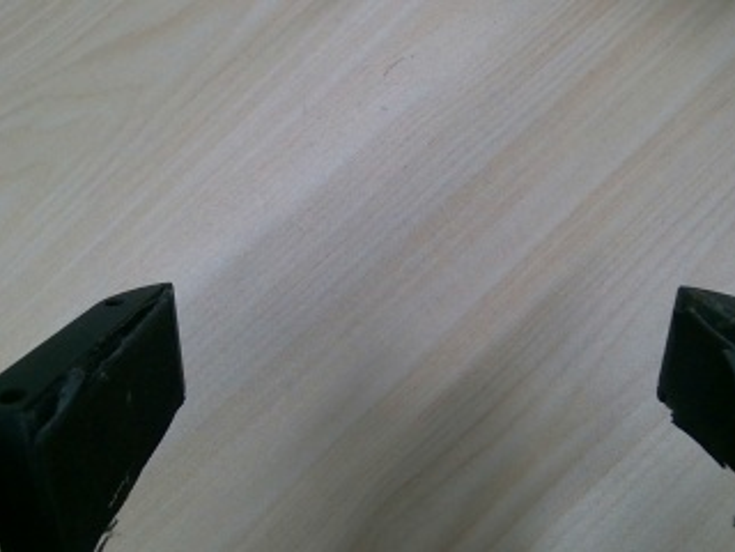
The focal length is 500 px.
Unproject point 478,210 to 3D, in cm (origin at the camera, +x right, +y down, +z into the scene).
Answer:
(3.3, -2.0, 14.9)

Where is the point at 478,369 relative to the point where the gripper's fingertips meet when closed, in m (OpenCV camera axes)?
(0.020, 0.018, 0.024)

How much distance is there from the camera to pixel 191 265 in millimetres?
152

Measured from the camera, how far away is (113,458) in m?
0.07

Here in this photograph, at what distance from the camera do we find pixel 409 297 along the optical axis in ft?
0.47

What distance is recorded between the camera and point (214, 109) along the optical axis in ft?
0.54

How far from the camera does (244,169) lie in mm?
158

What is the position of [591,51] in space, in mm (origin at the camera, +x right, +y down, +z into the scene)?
(72, -72, 159)

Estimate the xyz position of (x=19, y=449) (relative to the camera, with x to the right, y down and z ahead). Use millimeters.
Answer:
(-39, 19, 56)

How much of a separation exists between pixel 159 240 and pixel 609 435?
5.56 inches

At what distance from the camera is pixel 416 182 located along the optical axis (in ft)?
0.50

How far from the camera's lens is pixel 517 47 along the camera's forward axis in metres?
0.16

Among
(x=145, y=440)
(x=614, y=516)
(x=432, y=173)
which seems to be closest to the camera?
(x=145, y=440)

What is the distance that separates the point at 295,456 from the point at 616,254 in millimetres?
107

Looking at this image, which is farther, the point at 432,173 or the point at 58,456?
the point at 432,173

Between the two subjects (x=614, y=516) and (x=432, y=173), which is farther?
(x=432, y=173)

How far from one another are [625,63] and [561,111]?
27 mm

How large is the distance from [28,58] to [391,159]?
0.440 feet

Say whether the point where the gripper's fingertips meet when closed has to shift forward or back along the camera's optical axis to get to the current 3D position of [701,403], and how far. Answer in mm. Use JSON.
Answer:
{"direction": "back", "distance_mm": 34}

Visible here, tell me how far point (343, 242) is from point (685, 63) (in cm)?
12.2

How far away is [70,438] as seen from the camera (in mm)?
61

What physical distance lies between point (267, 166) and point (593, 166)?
3.94 inches

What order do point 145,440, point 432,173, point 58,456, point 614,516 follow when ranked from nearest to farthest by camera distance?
point 58,456
point 145,440
point 614,516
point 432,173

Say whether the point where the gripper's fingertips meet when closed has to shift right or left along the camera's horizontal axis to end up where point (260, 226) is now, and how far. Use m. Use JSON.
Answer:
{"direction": "left", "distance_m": 0.044}

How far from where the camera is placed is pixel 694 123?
15.0 cm

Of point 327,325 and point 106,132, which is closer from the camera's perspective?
point 327,325

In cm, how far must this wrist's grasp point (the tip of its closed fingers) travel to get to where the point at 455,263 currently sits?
3.7
